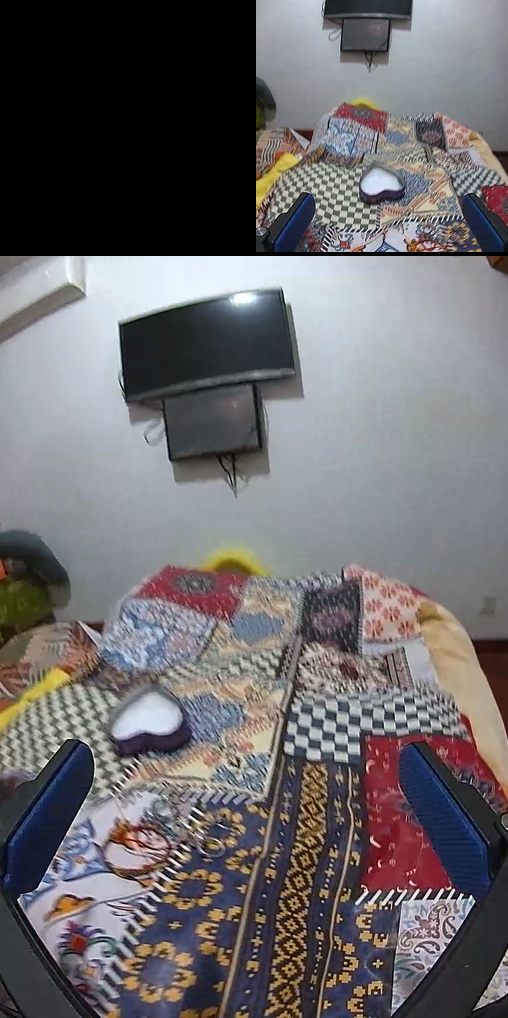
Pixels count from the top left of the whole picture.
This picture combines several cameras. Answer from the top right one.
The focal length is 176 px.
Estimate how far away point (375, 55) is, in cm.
136.4
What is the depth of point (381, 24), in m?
1.181
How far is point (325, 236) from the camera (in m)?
0.252
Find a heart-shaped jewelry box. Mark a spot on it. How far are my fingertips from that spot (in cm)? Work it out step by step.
Where the fingertips would meet: pixel (388, 190), depth ≈ 13.1 cm
Heart-shaped jewelry box: pixel (381, 186), depth ≈ 37.5 cm
Forward = object depth - fingertip depth = 37.5 - 13.1 = 24.4 cm
Right of the fingertips ≈ -1.4 cm
Down from the fingertips ≈ 5.6 cm
Total distance = √(forward² + right² + down²) = √(24.4² + (-1.4)² + 5.6²) = 25.1 cm
